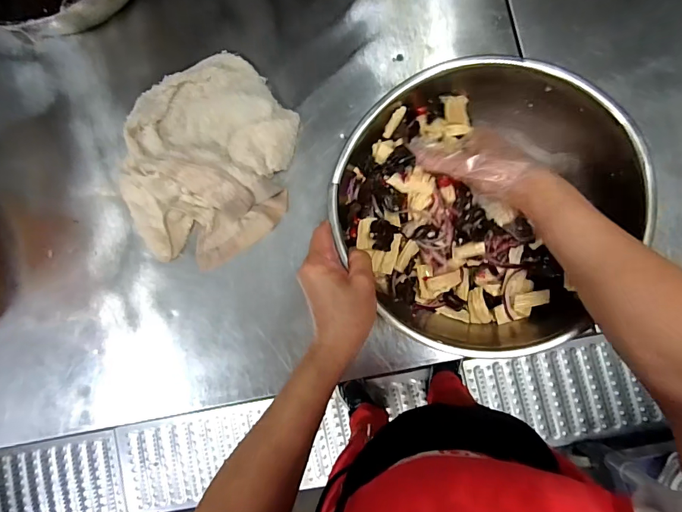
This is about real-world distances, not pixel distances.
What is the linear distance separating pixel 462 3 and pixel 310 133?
9.12 inches

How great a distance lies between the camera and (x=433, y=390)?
3.523 feet

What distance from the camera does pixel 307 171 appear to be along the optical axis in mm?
510

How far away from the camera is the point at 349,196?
435 mm

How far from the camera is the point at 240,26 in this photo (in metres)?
0.502

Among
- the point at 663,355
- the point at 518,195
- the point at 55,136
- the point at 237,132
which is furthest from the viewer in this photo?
the point at 55,136

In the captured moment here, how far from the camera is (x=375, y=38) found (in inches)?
19.71

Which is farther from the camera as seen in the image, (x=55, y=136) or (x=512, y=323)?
(x=55, y=136)

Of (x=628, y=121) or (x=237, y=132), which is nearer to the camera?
(x=628, y=121)

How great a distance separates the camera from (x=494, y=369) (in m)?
1.175

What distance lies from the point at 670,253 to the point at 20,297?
776 millimetres

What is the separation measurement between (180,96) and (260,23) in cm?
13.1

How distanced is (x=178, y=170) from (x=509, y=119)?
38.0cm

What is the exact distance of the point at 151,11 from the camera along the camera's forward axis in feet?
1.861

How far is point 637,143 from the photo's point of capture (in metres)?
0.376

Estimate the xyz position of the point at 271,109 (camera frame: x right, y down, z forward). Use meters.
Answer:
(-0.081, -0.169, 0.477)

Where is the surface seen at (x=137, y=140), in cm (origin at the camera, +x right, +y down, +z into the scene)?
(-24.2, -13.6, 48.7)

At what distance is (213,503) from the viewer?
32.2 cm

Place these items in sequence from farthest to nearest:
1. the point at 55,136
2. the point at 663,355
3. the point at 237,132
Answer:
the point at 55,136
the point at 237,132
the point at 663,355

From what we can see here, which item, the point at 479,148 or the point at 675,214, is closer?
the point at 479,148

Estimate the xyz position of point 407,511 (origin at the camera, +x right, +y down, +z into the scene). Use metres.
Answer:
(0.037, 0.144, 0.231)

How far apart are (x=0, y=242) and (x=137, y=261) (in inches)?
7.03

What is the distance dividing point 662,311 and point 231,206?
0.406 meters
